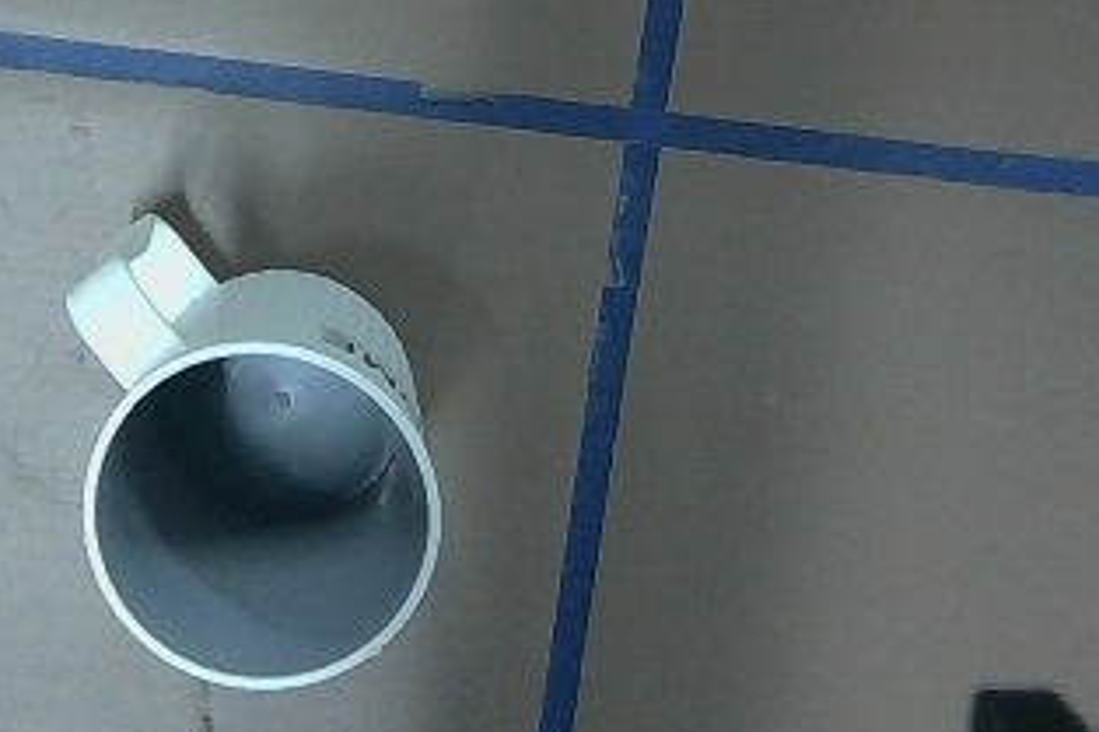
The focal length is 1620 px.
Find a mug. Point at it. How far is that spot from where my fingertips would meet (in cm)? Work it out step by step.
Where the fingertips would meet: at (460, 727), depth ≈ 16.0 cm
Mug: at (260, 481), depth ≈ 47.5 cm
Ahead = object depth − fingertip depth = 47.5 − 16.0 = 31.5 cm
Right of the fingertips ≈ -3.5 cm
Down from the fingertips ≈ 4.3 cm
Total distance = √(ahead² + right² + down²) = √(31.5² + (-3.5)² + 4.3²) = 32.0 cm
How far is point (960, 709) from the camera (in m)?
0.483
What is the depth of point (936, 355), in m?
0.468
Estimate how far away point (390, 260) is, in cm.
46.7
